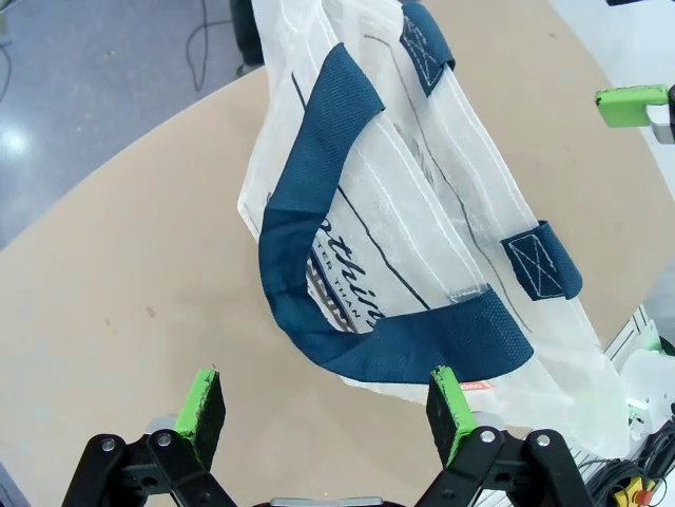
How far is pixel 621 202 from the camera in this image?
52.0 centimetres

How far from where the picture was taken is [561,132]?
0.507 m

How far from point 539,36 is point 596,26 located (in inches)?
7.54

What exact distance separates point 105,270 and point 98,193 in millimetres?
100

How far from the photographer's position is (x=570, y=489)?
7.2cm

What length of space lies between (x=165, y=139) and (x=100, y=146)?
45.08 inches

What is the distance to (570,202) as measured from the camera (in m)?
0.498

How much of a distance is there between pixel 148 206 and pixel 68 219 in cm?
12.0

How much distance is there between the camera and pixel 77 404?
14.77 inches

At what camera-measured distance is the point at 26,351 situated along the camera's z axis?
366 mm

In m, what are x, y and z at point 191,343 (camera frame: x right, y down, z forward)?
(-0.176, 0.079, 0.407)

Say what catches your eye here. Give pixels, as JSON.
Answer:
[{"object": "navy handle", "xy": [317, 190]}]

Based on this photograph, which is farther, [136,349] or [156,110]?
[156,110]

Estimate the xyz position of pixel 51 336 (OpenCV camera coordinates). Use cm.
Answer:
(-37.2, 7.8, 37.7)

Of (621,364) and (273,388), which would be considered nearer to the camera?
(273,388)

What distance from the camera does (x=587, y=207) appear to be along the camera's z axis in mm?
503

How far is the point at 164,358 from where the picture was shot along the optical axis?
0.401 metres

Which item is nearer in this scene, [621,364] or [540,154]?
[540,154]
